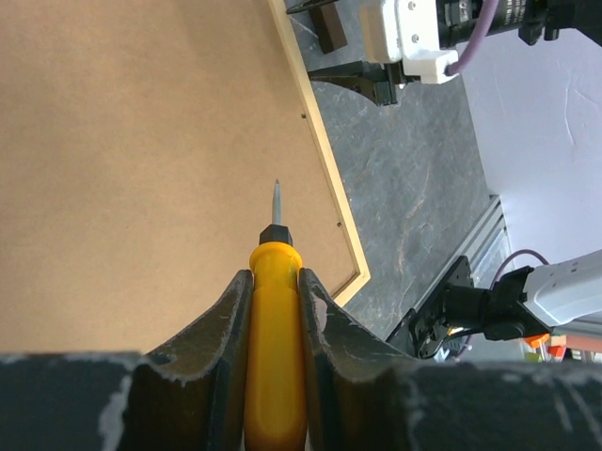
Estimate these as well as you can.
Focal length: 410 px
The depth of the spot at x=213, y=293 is 34.0 cm.
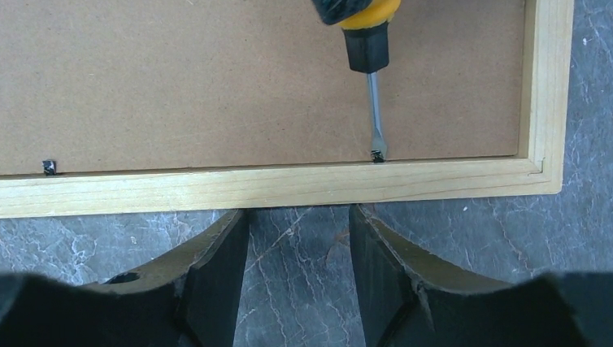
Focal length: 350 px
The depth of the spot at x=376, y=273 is 9.4 cm.
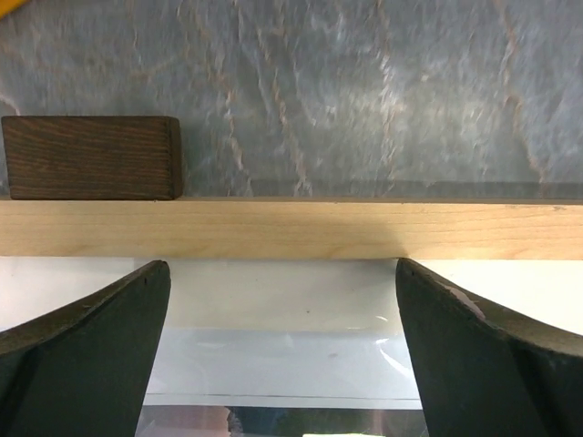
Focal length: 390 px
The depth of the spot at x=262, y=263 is 16.1 cm.
